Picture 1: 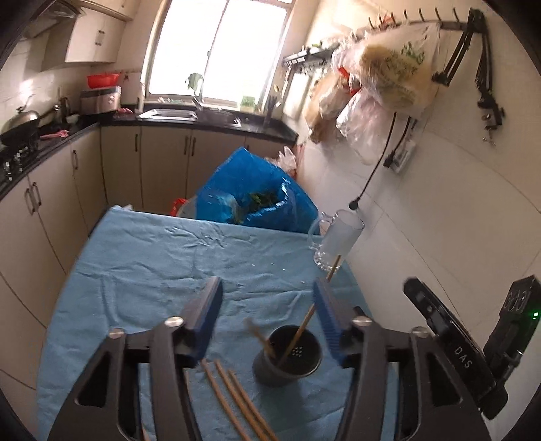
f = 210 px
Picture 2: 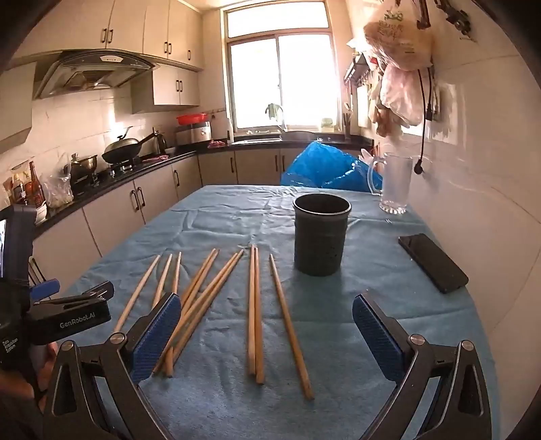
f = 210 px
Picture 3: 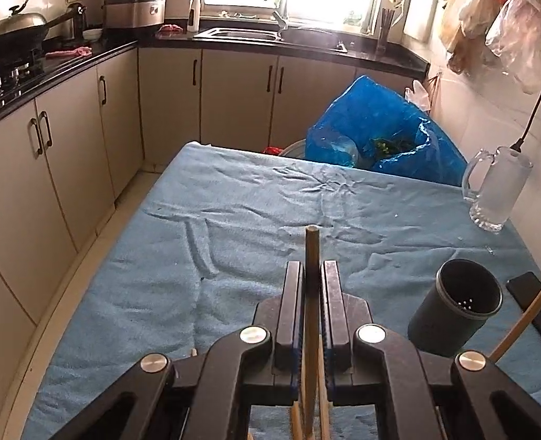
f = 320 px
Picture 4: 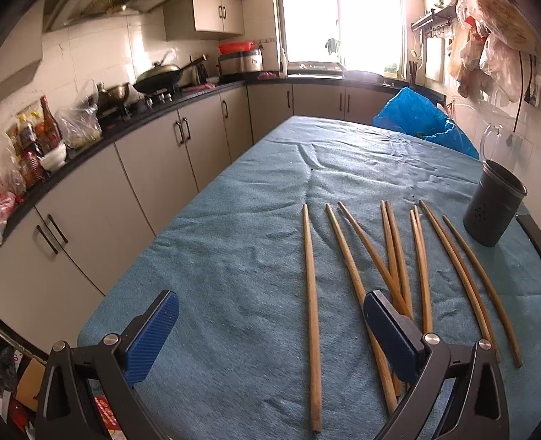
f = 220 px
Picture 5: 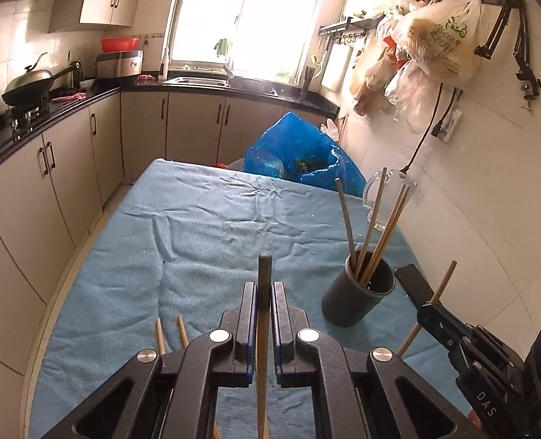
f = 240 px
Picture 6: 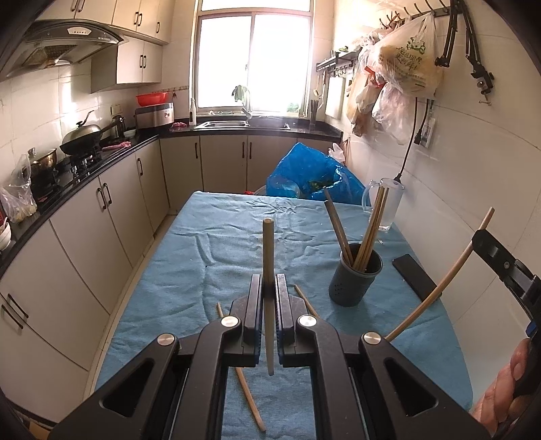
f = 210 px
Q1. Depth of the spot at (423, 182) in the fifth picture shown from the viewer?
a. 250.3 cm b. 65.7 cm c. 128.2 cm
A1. b

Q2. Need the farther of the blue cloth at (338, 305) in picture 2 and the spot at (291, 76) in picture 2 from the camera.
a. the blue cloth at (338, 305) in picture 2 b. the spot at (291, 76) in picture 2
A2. b

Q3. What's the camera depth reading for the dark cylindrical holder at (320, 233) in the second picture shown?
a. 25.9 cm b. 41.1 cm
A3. a

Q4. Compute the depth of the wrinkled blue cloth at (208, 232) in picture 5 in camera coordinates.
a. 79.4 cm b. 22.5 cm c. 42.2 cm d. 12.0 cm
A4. c

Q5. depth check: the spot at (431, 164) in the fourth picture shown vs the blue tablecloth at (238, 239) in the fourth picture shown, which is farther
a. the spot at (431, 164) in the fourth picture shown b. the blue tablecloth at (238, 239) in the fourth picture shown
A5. a

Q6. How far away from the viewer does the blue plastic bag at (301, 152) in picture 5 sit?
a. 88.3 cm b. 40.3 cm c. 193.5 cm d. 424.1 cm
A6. a

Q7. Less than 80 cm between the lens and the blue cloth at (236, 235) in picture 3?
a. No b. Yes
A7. b

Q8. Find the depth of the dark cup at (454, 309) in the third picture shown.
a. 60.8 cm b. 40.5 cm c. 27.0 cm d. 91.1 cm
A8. c

